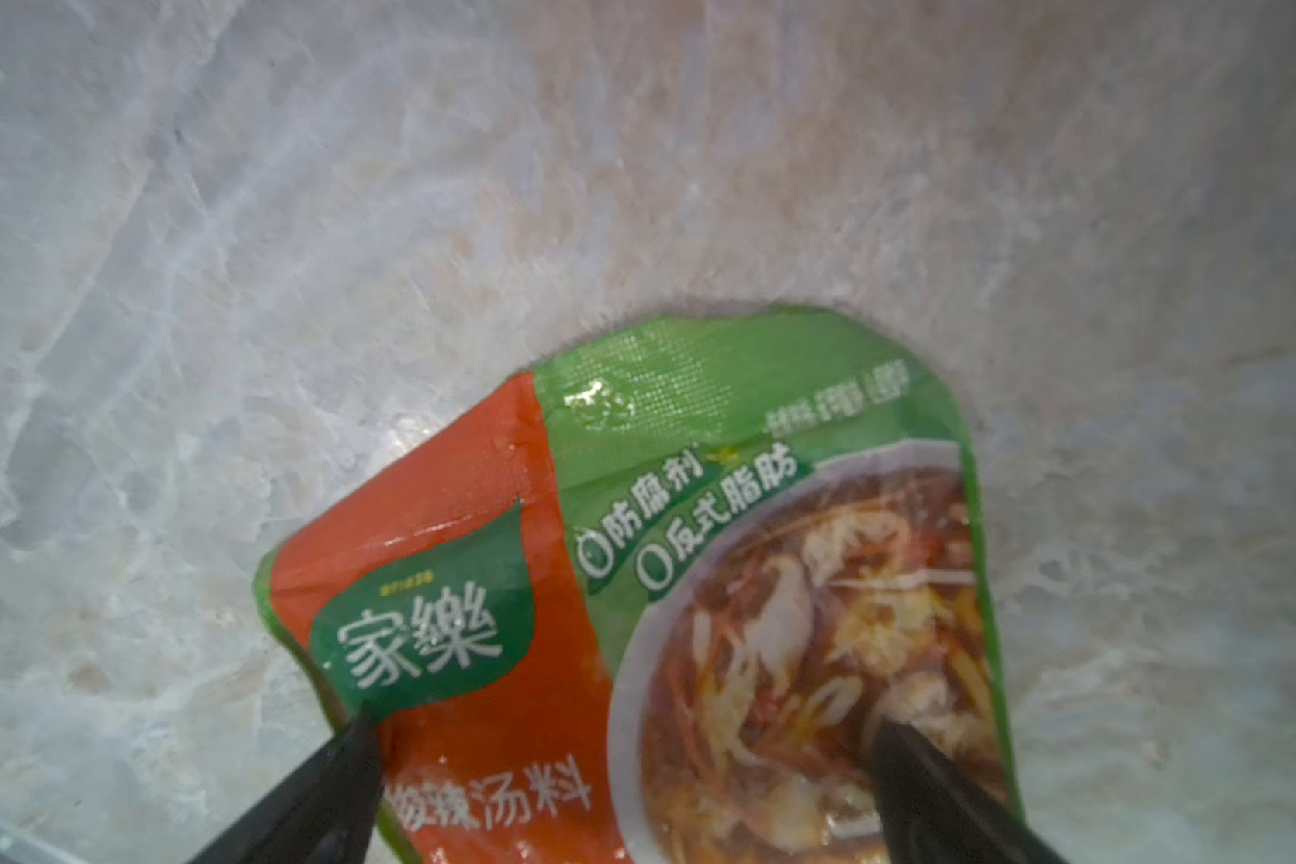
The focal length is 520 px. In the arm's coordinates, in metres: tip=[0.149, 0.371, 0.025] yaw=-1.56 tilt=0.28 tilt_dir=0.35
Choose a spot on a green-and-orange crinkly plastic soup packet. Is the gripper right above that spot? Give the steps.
Green-and-orange crinkly plastic soup packet: pixel (630, 603)
Going straight down, the gripper lands at: (623, 752)
Offset right in the picture ≈ 0.001 m
Offset up in the picture ≈ 0.029 m
Picture right, in the arm's axes = (cos(yaw), sin(yaw)) = (cos(-1.56), sin(-1.56)) = (0.011, -1.000)
Picture up, in the arm's axes = (-sin(yaw), cos(yaw)) = (1.000, 0.011)
Move = offset right · picture right + offset up · picture up = 0.001 · (0.011, -1.000) + 0.029 · (1.000, 0.011) = (0.029, -0.001) m
Goal = tip + move = (0.149, 0.371) + (0.029, -0.001) = (0.178, 0.370) m
Length of the move = √(0.029² + (-0.001)²) = 0.029 m
Lined up (within 0.02 m)? 0.029 ≥ 0.02, so no
